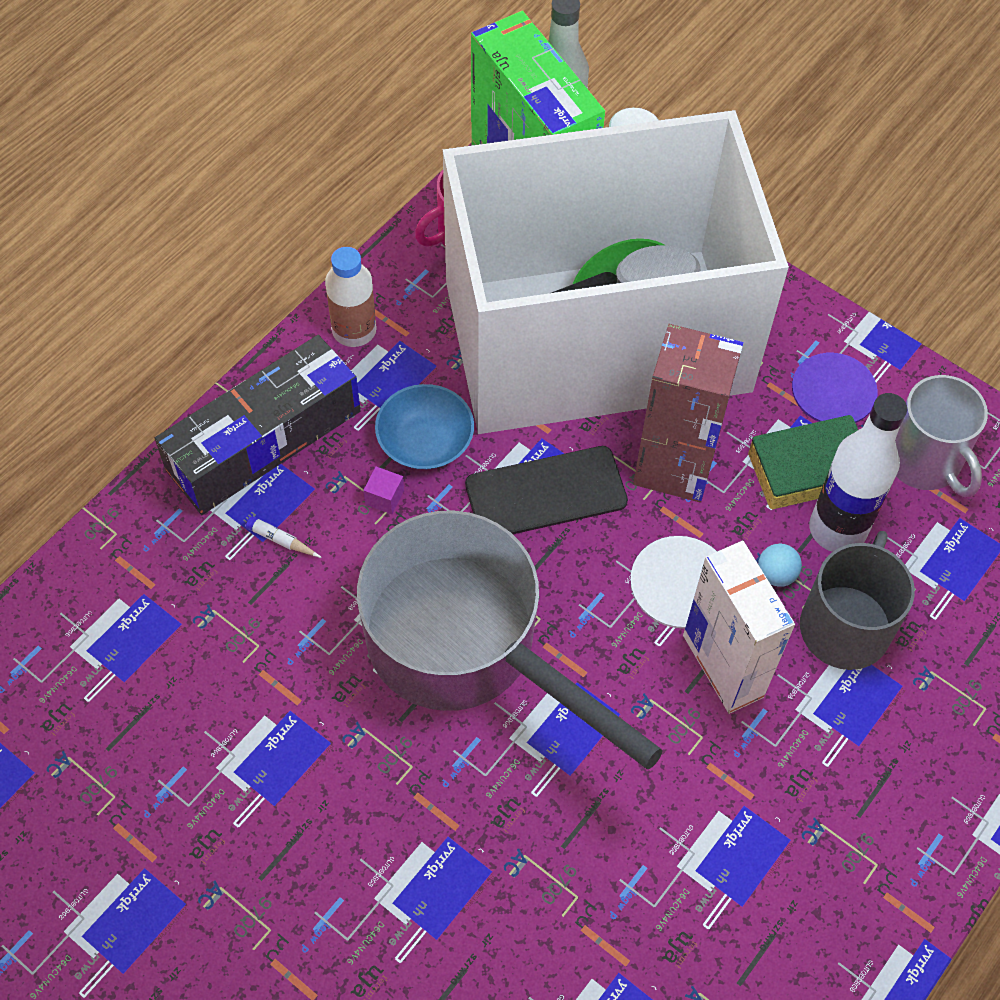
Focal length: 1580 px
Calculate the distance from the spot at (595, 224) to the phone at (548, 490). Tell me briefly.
It comes to 1.0 ft.

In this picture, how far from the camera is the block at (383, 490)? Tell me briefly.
Its depth is about 5.2 ft.

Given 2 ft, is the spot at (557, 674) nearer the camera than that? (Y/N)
N

